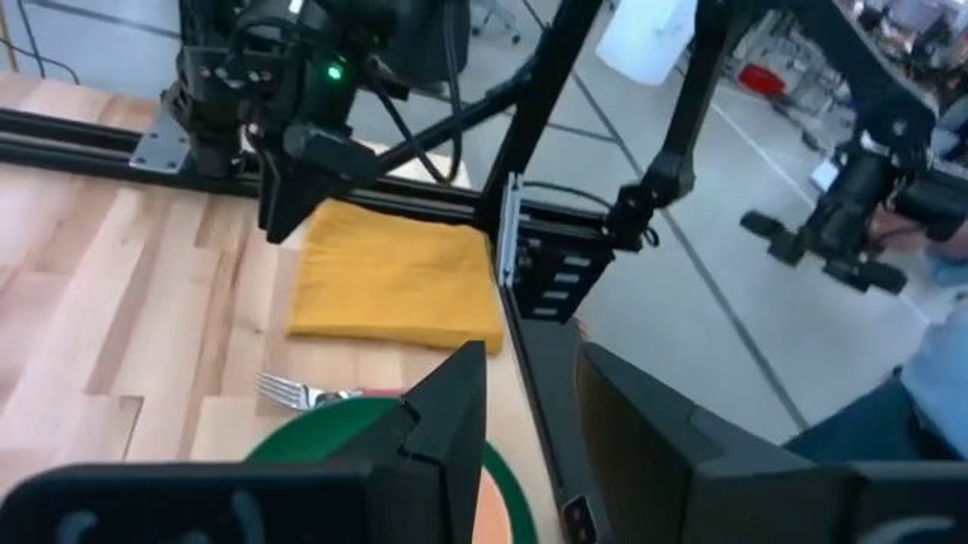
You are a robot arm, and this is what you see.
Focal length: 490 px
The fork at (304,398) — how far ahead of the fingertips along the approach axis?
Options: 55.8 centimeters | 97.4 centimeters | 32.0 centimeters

32.0 centimeters

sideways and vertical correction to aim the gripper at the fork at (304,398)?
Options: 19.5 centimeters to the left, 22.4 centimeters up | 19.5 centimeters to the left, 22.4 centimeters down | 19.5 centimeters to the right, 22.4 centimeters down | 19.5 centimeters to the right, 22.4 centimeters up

19.5 centimeters to the left, 22.4 centimeters down

